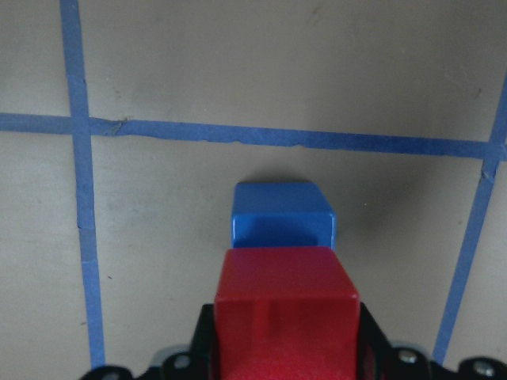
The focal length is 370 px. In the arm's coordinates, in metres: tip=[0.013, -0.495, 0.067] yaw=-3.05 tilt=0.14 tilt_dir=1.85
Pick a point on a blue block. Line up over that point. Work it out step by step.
Blue block: pixel (289, 214)
Spot straight below the gripper: (282, 322)
Error right in the picture ≈ 0.006 m
Error up in the picture ≈ 0.043 m
Picture right, in the arm's axes = (cos(yaw), sin(yaw)) = (cos(-3.05), sin(-3.05)) = (-0.996, -0.091)
Picture up, in the arm's axes = (-sin(yaw), cos(yaw)) = (0.091, -0.996)
Move = error right · picture right + error up · picture up = 0.006 · (-0.996, -0.091) + 0.043 · (0.091, -0.996) = (-0.002, -0.043) m
Goal = tip + move = (0.013, -0.495) + (-0.002, -0.043) = (0.011, -0.538) m
Distance to move = √((-0.002)² + (-0.043)²) = 0.043 m
Lined up already (within 0.02 m)? 0.043 ≥ 0.02, so no
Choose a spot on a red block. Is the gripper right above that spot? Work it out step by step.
Red block: pixel (287, 301)
Spot straight below the gripper: (282, 322)
Error right in the picture ≈ -0.001 m
Error up in the picture ≈ 0.026 m
Picture right, in the arm's axes = (cos(yaw), sin(yaw)) = (cos(-3.05), sin(-3.05)) = (-0.996, -0.091)
Picture up, in the arm's axes = (-sin(yaw), cos(yaw)) = (0.091, -0.996)
Move = error right · picture right + error up · picture up = -0.001 · (-0.996, -0.091) + 0.026 · (0.091, -0.996) = (0.003, -0.026) m
Goal = tip + move = (0.013, -0.495) + (0.003, -0.026) = (0.016, -0.521) m
Distance to move = √(0.003² + (-0.026)²) = 0.026 m
Lined up (within 0.02 m)? 0.026 ≥ 0.02, so no
